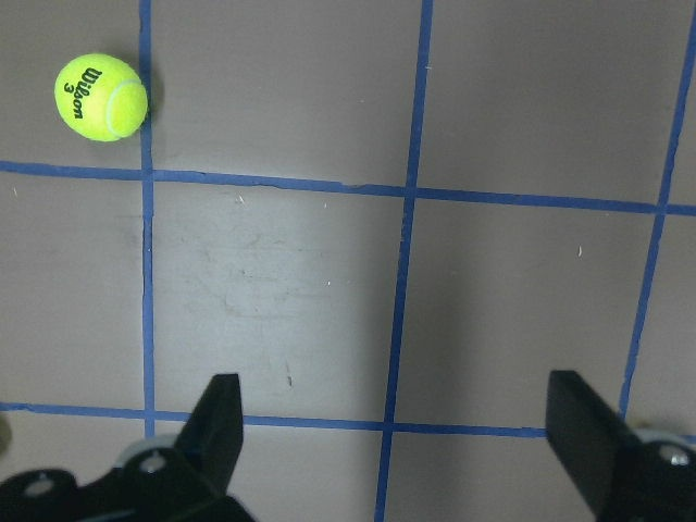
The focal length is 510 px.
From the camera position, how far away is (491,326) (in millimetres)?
494

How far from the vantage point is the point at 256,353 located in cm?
49.1

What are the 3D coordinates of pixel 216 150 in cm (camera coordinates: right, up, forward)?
(-12.4, 9.6, 45.0)

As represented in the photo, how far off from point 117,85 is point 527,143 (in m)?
0.343

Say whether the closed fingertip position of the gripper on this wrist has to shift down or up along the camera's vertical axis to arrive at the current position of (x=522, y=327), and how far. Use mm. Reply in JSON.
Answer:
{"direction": "down", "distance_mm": 28}

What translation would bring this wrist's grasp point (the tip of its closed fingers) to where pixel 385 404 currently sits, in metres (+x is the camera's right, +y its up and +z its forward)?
(0.017, -0.106, 0.348)

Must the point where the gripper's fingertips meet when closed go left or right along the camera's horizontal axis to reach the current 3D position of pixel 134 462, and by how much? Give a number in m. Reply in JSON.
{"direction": "left", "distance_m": 0.054}

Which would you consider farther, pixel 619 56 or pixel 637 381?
pixel 637 381

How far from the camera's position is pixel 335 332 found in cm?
49.0

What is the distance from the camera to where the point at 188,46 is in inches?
16.95

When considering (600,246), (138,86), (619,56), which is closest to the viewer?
(138,86)

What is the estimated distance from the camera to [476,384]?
506mm

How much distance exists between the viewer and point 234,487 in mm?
522

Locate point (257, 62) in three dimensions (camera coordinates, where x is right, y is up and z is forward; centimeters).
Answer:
(-8.5, 16.8, 43.5)

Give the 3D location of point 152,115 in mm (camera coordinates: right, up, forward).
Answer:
(-177, 125, 441)

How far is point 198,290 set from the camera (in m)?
0.476

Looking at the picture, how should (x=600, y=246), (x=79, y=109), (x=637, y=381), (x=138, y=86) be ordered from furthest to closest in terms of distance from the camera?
1. (x=637, y=381)
2. (x=600, y=246)
3. (x=138, y=86)
4. (x=79, y=109)

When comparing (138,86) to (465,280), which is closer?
(138,86)

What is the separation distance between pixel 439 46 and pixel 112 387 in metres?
0.440

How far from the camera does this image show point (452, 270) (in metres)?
0.480

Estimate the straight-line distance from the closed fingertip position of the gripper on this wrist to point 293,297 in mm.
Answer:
329

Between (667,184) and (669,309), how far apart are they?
0.123 m

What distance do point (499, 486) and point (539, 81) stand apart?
404mm

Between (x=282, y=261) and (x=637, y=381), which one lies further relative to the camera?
(x=637, y=381)

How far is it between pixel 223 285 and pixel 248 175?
4.14 inches

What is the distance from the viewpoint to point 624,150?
1.517 feet
